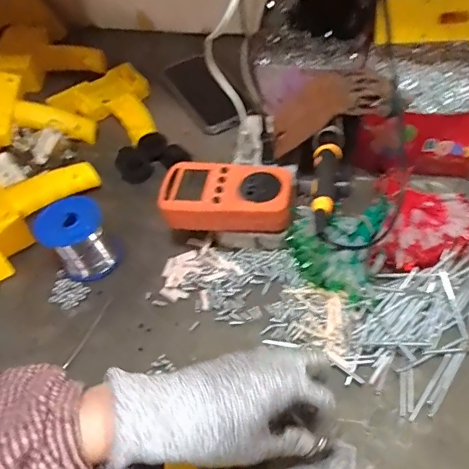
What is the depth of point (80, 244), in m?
0.41
